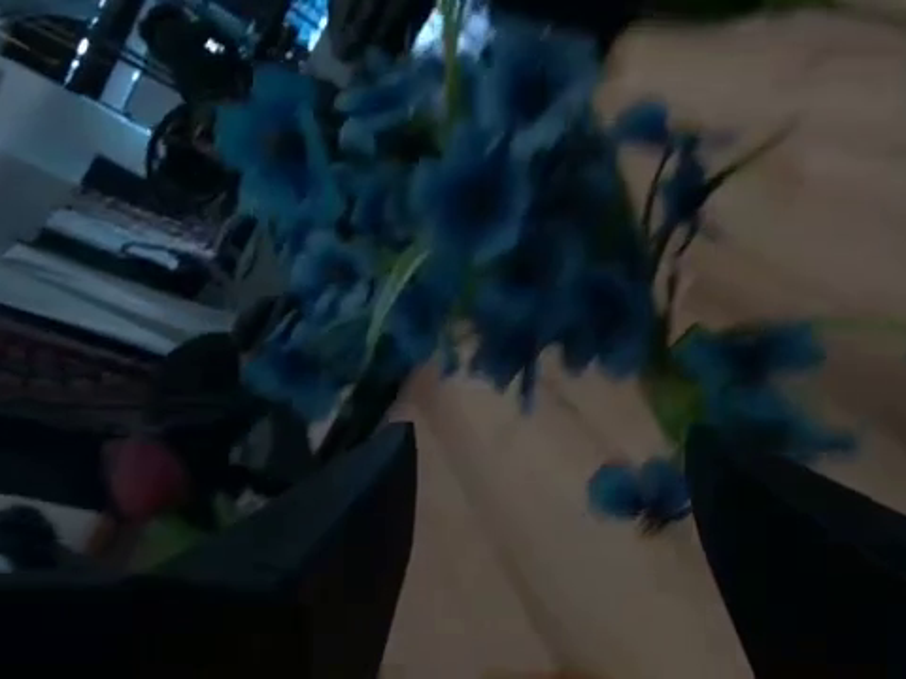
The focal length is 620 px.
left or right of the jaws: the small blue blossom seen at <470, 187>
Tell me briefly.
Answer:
Confirmed: left.
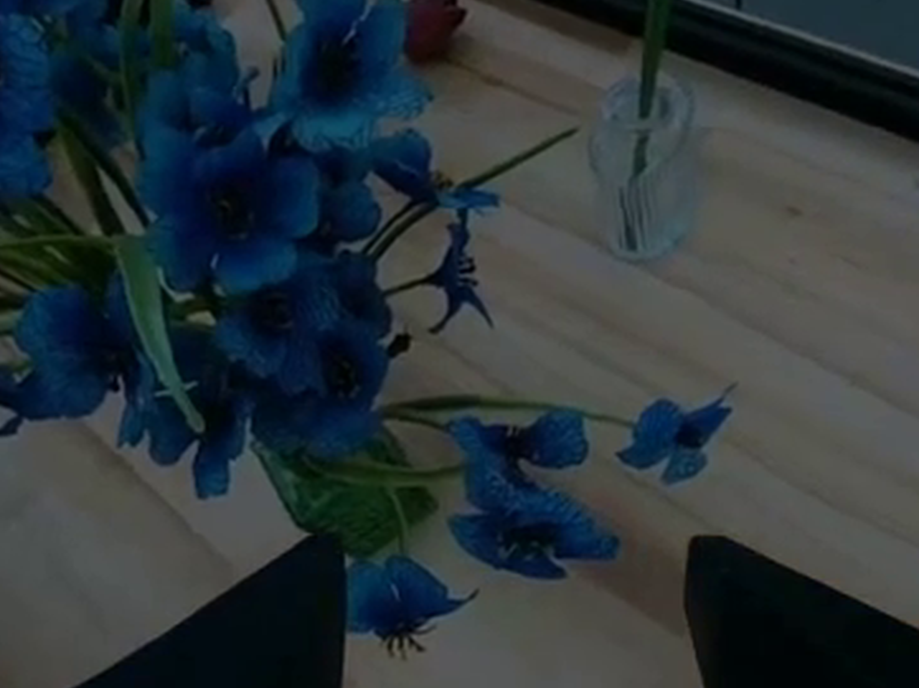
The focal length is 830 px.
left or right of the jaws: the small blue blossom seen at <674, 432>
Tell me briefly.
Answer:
Confirmed: right.
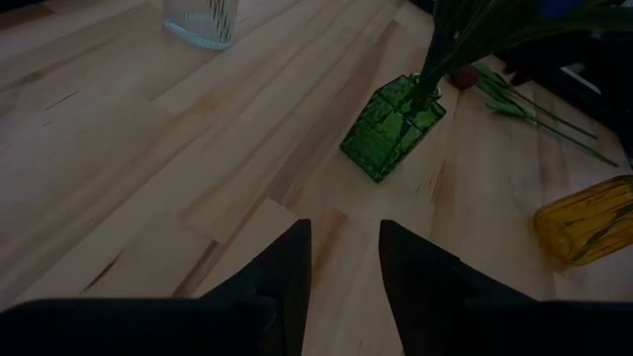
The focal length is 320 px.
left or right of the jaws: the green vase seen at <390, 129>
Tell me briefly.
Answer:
Confirmed: right.
